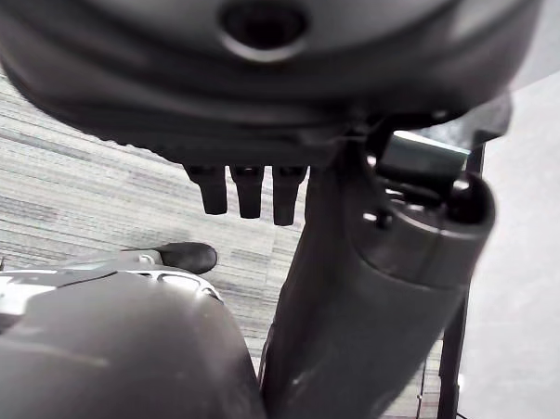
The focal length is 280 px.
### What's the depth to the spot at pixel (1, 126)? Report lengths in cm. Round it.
It's 56 cm away.

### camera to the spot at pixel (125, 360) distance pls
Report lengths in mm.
I'd estimate 77 mm.

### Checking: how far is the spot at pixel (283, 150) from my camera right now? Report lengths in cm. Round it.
Maybe 6 cm.

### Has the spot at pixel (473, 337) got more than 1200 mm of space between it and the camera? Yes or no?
no

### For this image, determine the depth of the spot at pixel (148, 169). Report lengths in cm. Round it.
Approximately 62 cm.

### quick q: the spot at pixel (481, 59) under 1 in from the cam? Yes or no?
no

